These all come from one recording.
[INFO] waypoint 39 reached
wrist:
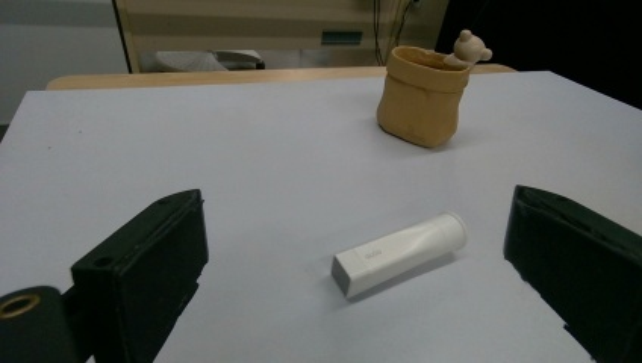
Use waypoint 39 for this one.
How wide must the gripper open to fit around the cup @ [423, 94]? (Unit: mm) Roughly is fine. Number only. 73
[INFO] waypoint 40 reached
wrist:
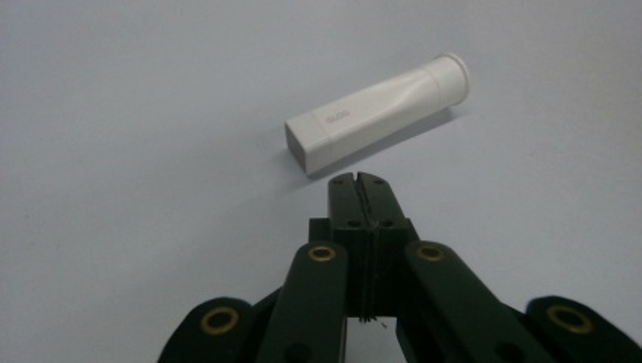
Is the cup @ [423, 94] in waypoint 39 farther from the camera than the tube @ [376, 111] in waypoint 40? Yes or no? yes
